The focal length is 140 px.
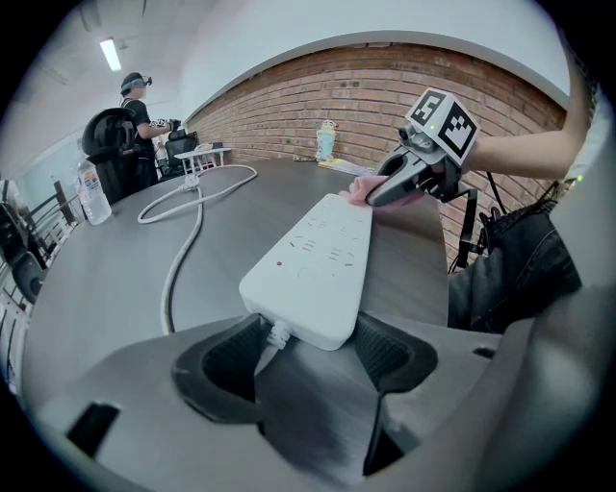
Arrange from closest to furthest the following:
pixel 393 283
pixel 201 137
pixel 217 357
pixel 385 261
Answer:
pixel 217 357, pixel 393 283, pixel 385 261, pixel 201 137

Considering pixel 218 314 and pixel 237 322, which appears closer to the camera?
pixel 237 322

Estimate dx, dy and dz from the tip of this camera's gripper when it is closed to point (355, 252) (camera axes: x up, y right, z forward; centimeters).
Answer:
(4.7, 3.2, 1.1)

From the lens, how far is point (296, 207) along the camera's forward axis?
0.863 ft

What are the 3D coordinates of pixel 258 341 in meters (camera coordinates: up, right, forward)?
(-0.069, -0.035, 0.088)

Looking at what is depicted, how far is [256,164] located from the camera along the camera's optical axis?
0.584 m

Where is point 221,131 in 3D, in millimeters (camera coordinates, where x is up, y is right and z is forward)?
(1544, -1181, 1499)

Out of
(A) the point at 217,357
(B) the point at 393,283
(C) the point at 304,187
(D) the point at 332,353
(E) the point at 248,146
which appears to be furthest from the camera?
(E) the point at 248,146

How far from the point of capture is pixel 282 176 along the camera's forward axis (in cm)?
43.3

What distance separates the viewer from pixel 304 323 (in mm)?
84

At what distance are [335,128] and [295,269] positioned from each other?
3.054ft

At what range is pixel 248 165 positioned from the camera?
0.559m

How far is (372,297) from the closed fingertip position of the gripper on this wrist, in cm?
5.7

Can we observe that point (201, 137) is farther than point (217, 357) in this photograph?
Yes

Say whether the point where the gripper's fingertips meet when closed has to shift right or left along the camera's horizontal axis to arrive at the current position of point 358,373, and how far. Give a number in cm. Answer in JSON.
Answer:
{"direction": "right", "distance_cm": 2.6}

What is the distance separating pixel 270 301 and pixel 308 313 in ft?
0.095

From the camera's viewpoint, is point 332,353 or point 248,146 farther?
point 248,146

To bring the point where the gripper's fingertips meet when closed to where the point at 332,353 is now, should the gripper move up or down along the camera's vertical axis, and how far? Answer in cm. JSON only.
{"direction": "down", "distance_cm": 2.4}

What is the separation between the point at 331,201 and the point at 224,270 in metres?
0.176

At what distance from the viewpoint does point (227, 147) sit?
1.566 meters

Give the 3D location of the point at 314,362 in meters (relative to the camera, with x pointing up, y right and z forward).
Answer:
(-0.081, 0.004, 0.083)

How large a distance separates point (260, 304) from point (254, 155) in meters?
1.604

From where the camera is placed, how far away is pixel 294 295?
0.305 ft

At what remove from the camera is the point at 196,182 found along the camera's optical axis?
0.998 feet

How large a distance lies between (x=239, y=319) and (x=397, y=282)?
0.513 feet

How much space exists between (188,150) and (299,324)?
3657mm

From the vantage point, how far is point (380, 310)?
11.9 centimetres
